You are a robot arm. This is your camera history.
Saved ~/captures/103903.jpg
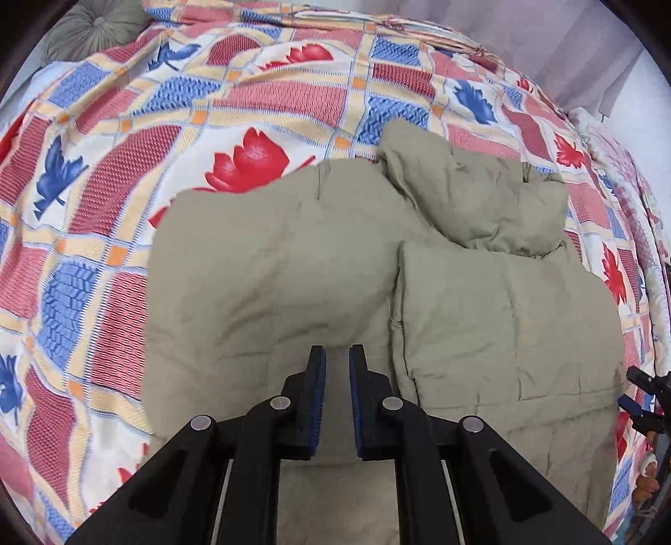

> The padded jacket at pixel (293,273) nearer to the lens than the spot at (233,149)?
yep
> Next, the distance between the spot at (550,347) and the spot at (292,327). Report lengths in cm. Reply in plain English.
approx 20.7 centimetres
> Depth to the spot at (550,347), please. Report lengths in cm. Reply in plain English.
The spot at (550,347) sits about 15.9 centimetres away.
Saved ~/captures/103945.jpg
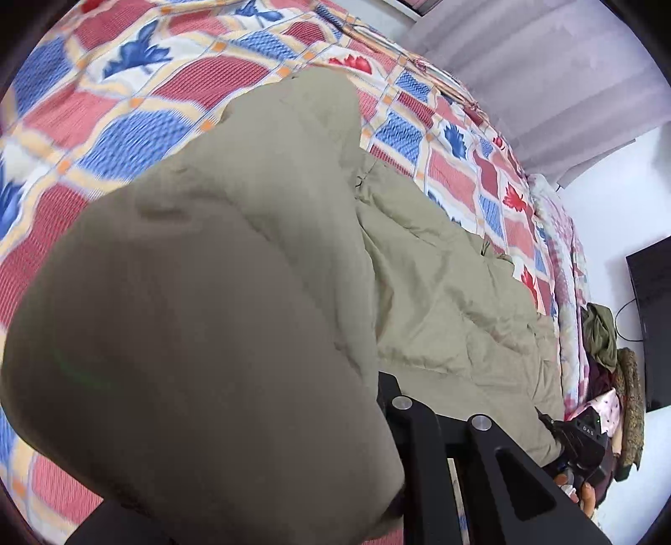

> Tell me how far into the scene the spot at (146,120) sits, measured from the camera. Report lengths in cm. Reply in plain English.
16.0 centimetres, roughly.
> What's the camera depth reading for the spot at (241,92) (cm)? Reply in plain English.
Close to 22.7 centimetres.
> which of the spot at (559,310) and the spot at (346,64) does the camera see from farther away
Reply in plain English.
The farther one is the spot at (559,310).
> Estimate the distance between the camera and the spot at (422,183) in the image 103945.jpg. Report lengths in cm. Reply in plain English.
39.6 centimetres from the camera.
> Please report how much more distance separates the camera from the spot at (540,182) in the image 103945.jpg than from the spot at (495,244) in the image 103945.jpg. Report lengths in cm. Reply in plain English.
The spot at (540,182) in the image 103945.jpg is farther by 37.6 centimetres.
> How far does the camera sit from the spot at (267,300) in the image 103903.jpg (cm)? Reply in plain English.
Roughly 14.7 centimetres.
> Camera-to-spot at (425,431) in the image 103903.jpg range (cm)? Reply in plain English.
The spot at (425,431) in the image 103903.jpg sits about 6.6 centimetres away.
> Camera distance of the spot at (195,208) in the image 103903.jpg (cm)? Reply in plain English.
That's 15.3 centimetres.
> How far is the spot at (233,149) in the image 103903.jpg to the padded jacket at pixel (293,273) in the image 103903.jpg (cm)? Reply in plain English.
About 15.8 centimetres, straight-line.
